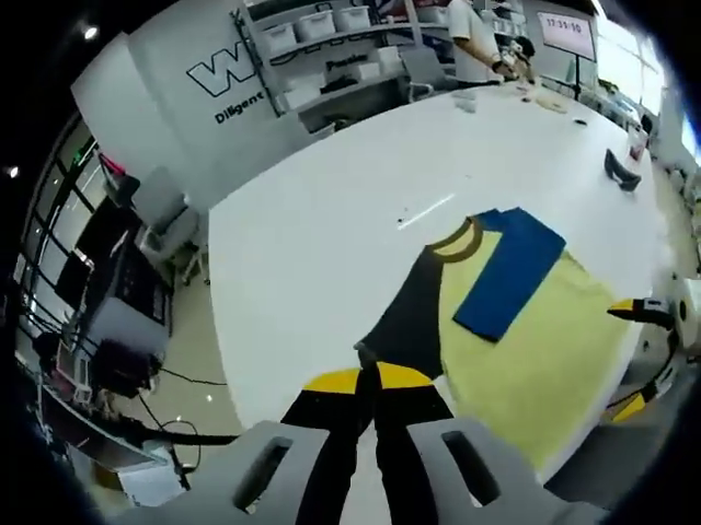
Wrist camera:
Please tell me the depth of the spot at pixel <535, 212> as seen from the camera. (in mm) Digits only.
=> 404
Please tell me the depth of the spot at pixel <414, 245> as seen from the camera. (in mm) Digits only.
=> 443
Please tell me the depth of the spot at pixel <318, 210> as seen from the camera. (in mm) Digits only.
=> 581
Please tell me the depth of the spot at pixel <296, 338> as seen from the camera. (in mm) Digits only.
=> 395
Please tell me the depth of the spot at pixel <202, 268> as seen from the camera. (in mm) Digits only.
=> 1667
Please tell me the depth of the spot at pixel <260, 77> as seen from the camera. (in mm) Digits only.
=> 1615
